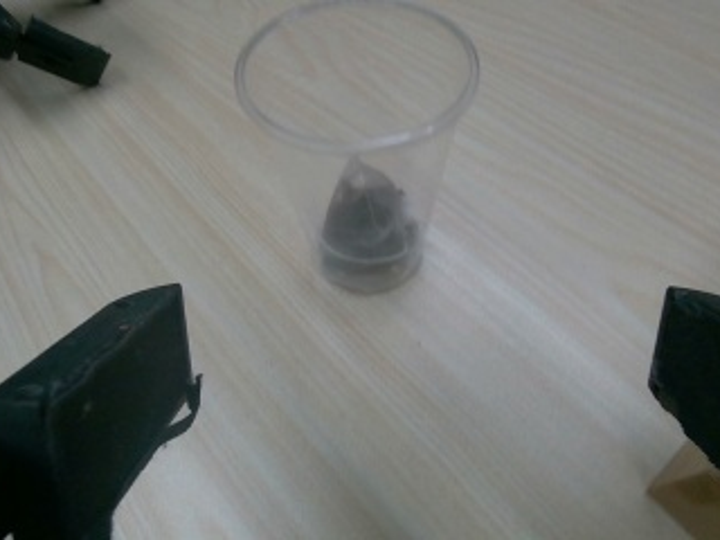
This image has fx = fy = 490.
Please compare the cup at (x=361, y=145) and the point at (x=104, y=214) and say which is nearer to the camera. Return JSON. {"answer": "cup at (x=361, y=145)"}
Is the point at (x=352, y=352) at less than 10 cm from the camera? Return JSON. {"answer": false}
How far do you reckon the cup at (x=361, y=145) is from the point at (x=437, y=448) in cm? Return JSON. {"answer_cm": 11.0}
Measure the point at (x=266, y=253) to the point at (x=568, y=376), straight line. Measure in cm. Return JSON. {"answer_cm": 13.6}
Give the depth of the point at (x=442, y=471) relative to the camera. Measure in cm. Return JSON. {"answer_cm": 16.9}
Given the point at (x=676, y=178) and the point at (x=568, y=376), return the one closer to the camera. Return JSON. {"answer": "point at (x=568, y=376)"}
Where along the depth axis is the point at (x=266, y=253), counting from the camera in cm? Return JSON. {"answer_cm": 22.2}
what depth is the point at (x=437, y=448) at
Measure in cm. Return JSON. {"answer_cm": 17.3}
